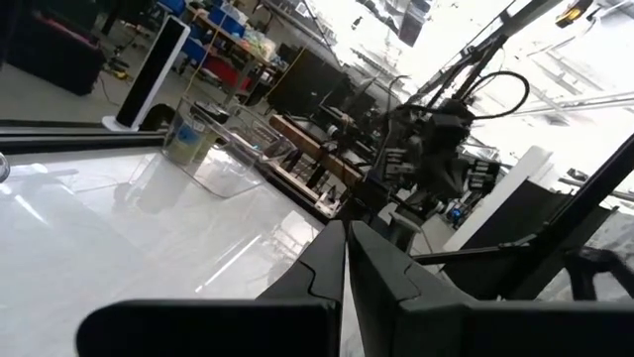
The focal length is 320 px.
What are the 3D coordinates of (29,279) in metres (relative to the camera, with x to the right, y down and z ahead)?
(-0.222, 0.075, 0.243)

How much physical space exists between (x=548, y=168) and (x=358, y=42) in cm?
296.4

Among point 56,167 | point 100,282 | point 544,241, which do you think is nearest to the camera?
point 100,282

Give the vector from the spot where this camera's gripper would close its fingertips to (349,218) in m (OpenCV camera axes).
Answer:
(0.060, 0.069, 0.648)

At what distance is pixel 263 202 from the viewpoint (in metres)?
0.637

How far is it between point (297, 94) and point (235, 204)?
386.1cm

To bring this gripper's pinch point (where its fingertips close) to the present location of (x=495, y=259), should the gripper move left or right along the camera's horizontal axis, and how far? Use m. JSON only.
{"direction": "right", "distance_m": 0.379}

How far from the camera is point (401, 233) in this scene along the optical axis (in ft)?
6.851

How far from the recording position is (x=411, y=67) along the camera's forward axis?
4.267 meters

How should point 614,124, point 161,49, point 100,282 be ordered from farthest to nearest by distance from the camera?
point 614,124 > point 161,49 > point 100,282

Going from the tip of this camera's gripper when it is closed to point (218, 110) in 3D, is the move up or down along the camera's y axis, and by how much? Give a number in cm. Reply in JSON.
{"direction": "up", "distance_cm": 14.9}

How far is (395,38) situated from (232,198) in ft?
14.225

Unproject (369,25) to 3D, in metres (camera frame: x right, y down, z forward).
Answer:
(0.670, -2.104, 4.309)

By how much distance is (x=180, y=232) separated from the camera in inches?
15.82

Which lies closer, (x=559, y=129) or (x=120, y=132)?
(x=120, y=132)

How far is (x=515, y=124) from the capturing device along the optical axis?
14.167 feet

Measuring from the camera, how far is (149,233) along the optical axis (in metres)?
0.365

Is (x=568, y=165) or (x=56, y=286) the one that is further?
(x=568, y=165)

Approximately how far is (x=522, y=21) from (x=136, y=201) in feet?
9.028

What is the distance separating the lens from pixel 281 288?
0.204ft

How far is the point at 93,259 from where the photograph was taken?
0.955 feet

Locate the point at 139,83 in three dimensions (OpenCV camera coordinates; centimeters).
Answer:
(-137.3, -74.3, 242.5)

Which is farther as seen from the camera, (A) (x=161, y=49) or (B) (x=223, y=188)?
(A) (x=161, y=49)

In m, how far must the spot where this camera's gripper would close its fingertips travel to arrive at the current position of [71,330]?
0.242

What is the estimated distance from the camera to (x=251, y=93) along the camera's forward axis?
4.526 meters

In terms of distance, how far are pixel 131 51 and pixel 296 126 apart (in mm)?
3271

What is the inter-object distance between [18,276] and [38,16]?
2821mm
